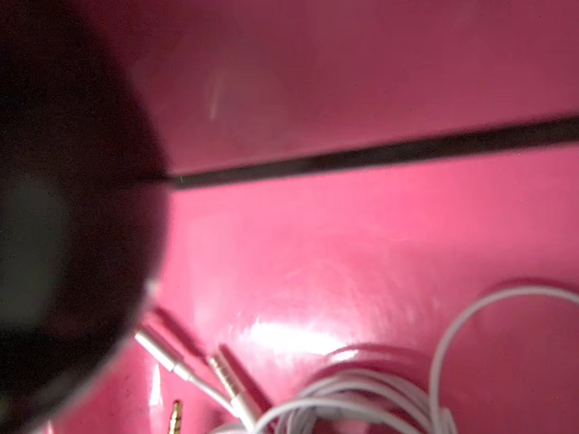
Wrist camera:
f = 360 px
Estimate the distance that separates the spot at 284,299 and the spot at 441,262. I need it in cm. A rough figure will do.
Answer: approximately 4 centimeters
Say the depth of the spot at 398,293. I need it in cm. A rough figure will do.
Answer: approximately 9 centimeters
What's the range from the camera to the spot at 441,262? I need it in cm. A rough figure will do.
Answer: approximately 8 centimeters
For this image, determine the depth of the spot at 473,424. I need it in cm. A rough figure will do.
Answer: approximately 8 centimeters
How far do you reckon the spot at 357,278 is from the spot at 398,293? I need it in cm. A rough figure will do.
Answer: approximately 1 centimeter
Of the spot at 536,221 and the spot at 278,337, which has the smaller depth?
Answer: the spot at 536,221
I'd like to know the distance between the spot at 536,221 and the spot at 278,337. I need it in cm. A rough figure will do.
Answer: approximately 7 centimeters
